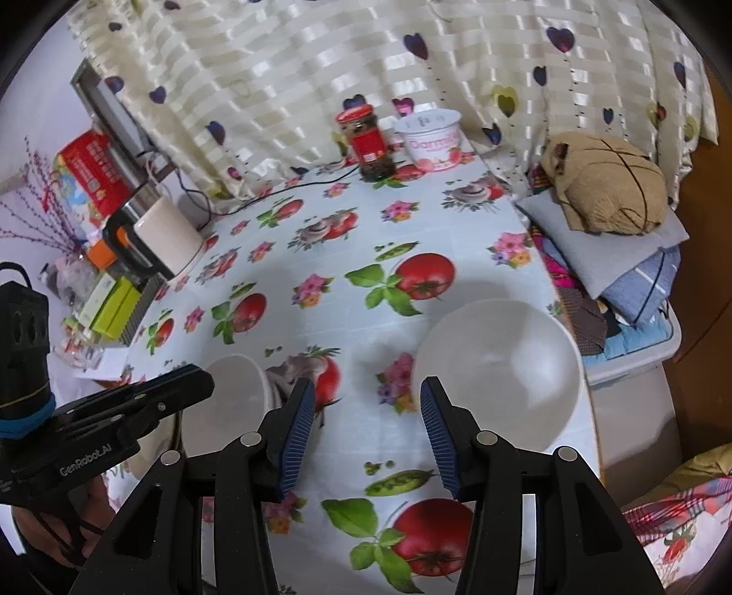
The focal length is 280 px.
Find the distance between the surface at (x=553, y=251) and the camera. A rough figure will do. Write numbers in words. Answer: nineteen inches
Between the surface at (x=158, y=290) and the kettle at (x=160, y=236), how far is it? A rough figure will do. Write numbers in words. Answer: seven inches
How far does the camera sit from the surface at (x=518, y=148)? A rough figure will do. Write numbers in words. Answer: eighteen inches
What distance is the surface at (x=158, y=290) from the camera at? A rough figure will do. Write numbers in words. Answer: twenty-three inches
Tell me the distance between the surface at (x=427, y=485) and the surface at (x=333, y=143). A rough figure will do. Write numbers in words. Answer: twenty-five inches
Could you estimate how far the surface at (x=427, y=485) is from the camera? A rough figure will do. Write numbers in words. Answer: seven inches
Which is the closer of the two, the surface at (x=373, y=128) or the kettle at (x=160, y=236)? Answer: the surface at (x=373, y=128)
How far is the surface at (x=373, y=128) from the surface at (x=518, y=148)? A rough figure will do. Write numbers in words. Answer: thirteen inches
